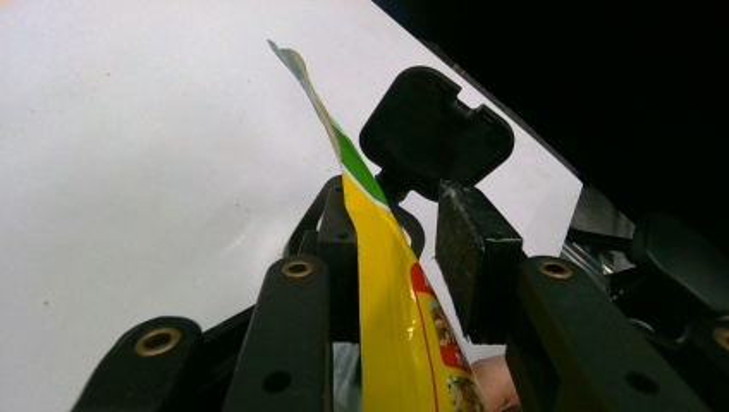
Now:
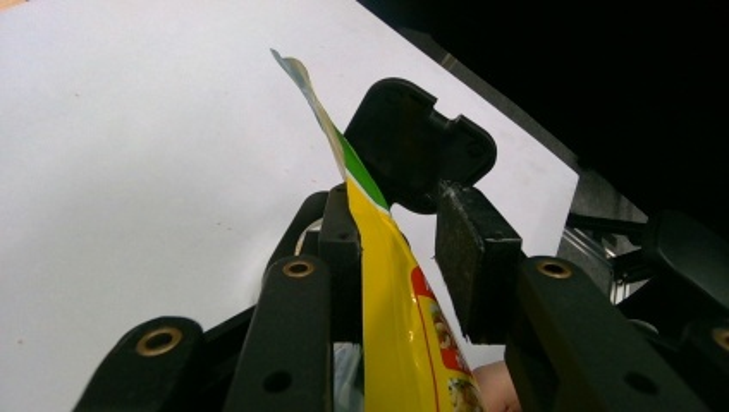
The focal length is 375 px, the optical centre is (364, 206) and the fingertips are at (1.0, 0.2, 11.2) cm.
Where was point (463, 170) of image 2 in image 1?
[480, 159]
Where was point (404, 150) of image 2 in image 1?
[426, 137]
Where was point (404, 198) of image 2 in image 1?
[422, 186]
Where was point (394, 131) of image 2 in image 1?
[418, 118]
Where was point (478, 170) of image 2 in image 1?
[495, 160]
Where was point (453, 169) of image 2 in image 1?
[469, 158]
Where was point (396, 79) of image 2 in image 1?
[423, 67]
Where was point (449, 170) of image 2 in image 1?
[465, 160]
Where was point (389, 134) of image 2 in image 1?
[412, 121]
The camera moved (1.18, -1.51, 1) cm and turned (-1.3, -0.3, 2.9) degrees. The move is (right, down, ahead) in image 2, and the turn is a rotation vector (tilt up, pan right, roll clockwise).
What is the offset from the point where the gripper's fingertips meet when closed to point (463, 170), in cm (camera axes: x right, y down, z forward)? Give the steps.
Match in image 1: (480, 159)
Lens distortion: small
With the camera's turn undone = (480, 159) rotated by (1.3, 0.3, -2.9) degrees = (480, 144)
Shift in y = 144 - 170 = -26 px
Pixels from centre = 144 - 206 = -62 px
Depth = (focal length · move down - pixels from centre · move ahead) / shift = (375 · (-1.51) - (-62) · 1) / (-26) = (-566.25 - (-62)) / (-26) = -504.25 / (-26) = 19.4 cm
Right of the camera = (x - centre x) · depth / focal length = (463 - 364) · 19.4 / 375 = 5.1 cm
Down from the camera = (y - centre y) · depth / focal length = (170 - 206) · 19.4 / 375 = -1.9 cm
From the fingertips = (right, down, depth) - fingertips = (5.1, -1.9, 19.4) - (1.0, 0.2, 11.2) = (4.1, -2.1, 8.2) cm
Between the fingers? no
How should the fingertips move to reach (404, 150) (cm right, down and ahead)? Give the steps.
Match in image 1: (426, 137)
Lens distortion: small
With the camera's turn undone = (426, 137) rotated by (1.3, 0.3, -2.9) degrees = (424, 125)
Shift in y = 125 - 150 = -25 px
Pixels from centre = 125 - 206 = -81 px
Depth = (focal length · move down - pixels from centre · move ahead) / shift = (375 · (-1.51) - (-81) · 1) / (-25) = (-566.25 - (-81)) / (-25) = -485.25 / (-25) = 19.4 cm
Right of the camera = (x - centre x) · depth / focal length = (404 - 364) · 19.4 / 375 = 2.1 cm
Down from the camera = (y - centre y) · depth / focal length = (150 - 206) · 19.4 / 375 = -2.9 cm
From the fingertips = (right, down, depth) - fingertips = (2.1, -2.9, 19.4) - (1.0, 0.2, 11.2) = (1.1, -3.1, 8.2) cm
Between the fingers? no
